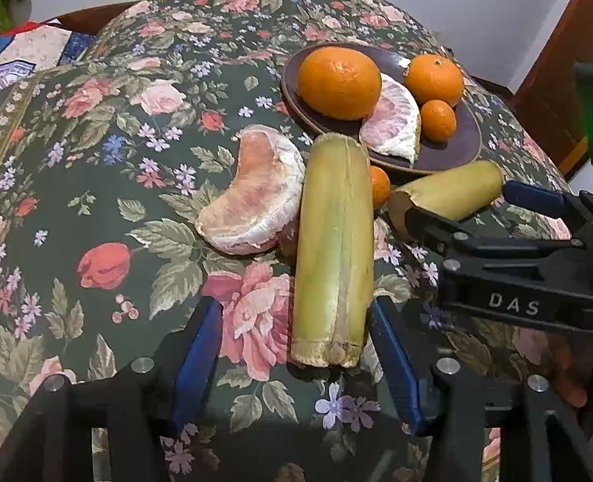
I want to know how far the dark plate @ column 452, row 148 is from the camera. A rough figure will do. Answer in a sentence.
Answer:
Relative to the camera, the dark plate @ column 452, row 148 sits at a depth of 252 millimetres.
How far would I have to move to get from the dark plate @ column 452, row 148 to the peeled pomelo wedge @ column 255, row 197 in a straight line? A rough figure will do. Answer in a sentence.
Answer:
A string stretched from the dark plate @ column 452, row 148 to the peeled pomelo wedge @ column 255, row 197 would measure 191 millimetres.
Compute the depth of the peeled pomelo wedge @ column 255, row 197 in camera coordinates. A rough figure will do. Answer in a sentence.
Answer:
The peeled pomelo wedge @ column 255, row 197 lies at roughly 165 millimetres from the camera.
So how far away from us is the flowered tablecloth @ column 51, row 177 in this picture? A rough figure will do. Answer in a sentence.
Answer:
Along the camera's viewing axis, the flowered tablecloth @ column 51, row 177 is 161 millimetres out.
